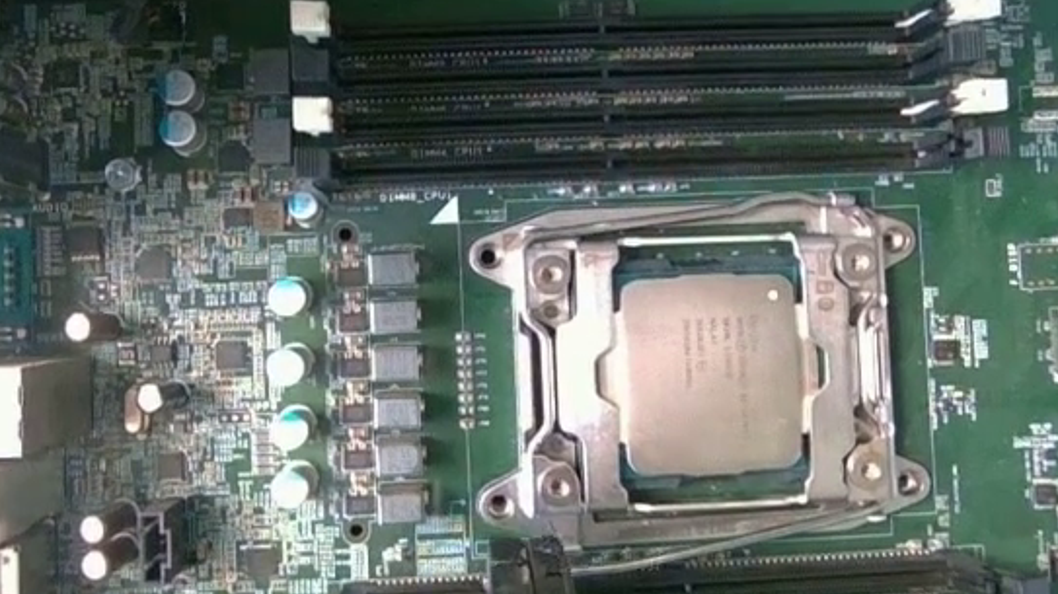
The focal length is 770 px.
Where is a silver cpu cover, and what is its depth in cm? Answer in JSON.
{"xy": [706, 392], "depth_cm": 16.6}
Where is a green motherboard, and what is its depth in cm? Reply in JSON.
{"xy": [152, 228], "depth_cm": 17.2}
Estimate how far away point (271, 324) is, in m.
0.17
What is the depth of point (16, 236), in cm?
16.9
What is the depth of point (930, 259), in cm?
17.8
